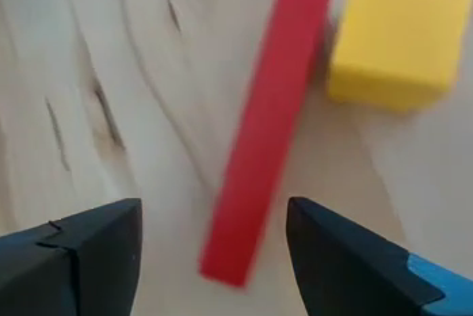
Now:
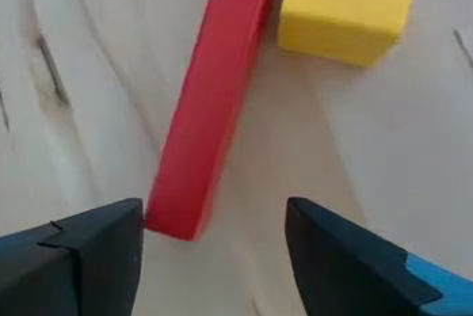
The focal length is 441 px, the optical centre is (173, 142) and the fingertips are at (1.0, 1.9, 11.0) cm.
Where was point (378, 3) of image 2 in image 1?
[425, 57]
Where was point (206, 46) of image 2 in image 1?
[260, 100]
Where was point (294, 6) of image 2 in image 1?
[345, 62]
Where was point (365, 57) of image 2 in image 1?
[413, 104]
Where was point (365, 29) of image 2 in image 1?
[412, 80]
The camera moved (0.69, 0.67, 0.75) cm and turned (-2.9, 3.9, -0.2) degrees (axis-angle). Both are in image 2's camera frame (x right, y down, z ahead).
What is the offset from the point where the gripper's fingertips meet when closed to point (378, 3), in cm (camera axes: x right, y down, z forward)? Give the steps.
Match in image 1: (425, 57)
Lens distortion: small
Without the rotation = (425, 57) rotated by (2.9, -3.9, 0.2) degrees = (389, 38)
Parallax in y = 38 − 3 = 35 px
Pixels from centre = 38 − 142 = -104 px
Depth = (focal length × move down − pixels from centre × move ahead) ÷ parallax = (441 × 0.67 − (-104) × 0.75) ÷ 35 = (295.47 − (-78)) ÷ 35 = 373.47 ÷ 35 = 10.7 cm
Right of the camera = (x − centre x) × depth ÷ focal length = (378 − 173) × 10.7 ÷ 441 = 5.0 cm
Down from the camera = (y − centre y) × depth ÷ focal length = (3 − 142) × 10.7 ÷ 441 = -3.4 cm
Offset = (right, down, depth) − fingertips = (5.0, -3.4, 10.7) − (1.0, 1.9, 11.0) = (4.0, -5.3, -0.3) cm
If I closed now, would that point be between the fingertips? no
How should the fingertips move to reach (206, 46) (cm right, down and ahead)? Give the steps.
Match in image 1: (260, 100)
Lens distortion: small
Without the rotation = (260, 100) rotated by (2.9, -3.9, 0.2) degrees = (230, 78)
Parallax in y = 78 − 46 = 32 px
Pixels from centre = 78 − 142 = -64 px
Depth = (focal length × move down − pixels from centre × move ahead) ÷ parallax = (441 × 0.67 − (-64) × 0.75) ÷ 32 = (295.47 − (-48)) ÷ 32 = 343.47 ÷ 32 = 10.7 cm
Right of the camera = (x − centre x) × depth ÷ focal length = (206 − 173) × 10.7 ÷ 441 = 0.8 cm
Down from the camera = (y − centre y) × depth ÷ focal length = (46 − 142) × 10.7 ÷ 441 = -2.3 cm
Offset = (right, down, depth) − fingertips = (0.8, -2.3, 10.7) − (1.0, 1.9, 11.0) = (-0.2, -4.2, -0.3) cm
If I closed now, would that point be between the fingertips? no
